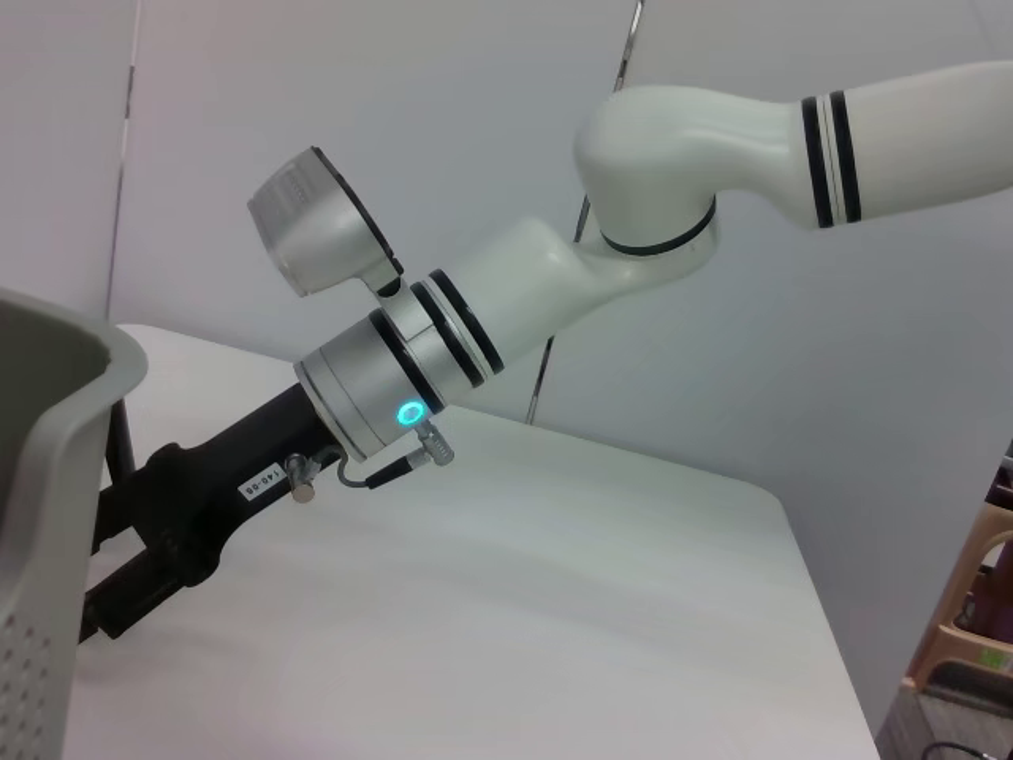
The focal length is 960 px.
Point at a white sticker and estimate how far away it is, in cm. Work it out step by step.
Location: (261, 482)
Edge pixels: (243, 495), (281, 469)
Size in the image = √((281 - 243)² + (495 - 469)²) = 46 px
Actual size ≈ 2.0 cm
Distance = focal length × actual size / size in the image = 960 × 2.0 / 46 = 41.7 cm
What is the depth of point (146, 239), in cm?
82.2
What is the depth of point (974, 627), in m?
1.948
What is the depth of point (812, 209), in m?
0.402
